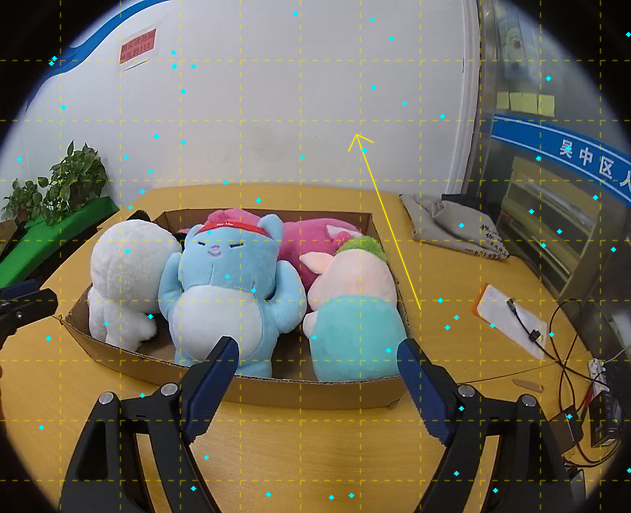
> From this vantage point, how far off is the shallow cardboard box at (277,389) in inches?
7.5
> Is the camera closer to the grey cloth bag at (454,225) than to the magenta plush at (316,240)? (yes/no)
No
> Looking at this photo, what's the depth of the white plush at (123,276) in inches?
8.6
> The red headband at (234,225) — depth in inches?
9.8
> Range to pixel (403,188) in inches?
36.8
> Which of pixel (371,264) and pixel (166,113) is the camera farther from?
pixel (166,113)
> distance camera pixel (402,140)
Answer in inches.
31.9
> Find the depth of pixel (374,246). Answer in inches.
11.0
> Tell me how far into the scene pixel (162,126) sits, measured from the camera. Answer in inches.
27.3
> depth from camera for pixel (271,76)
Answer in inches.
25.2
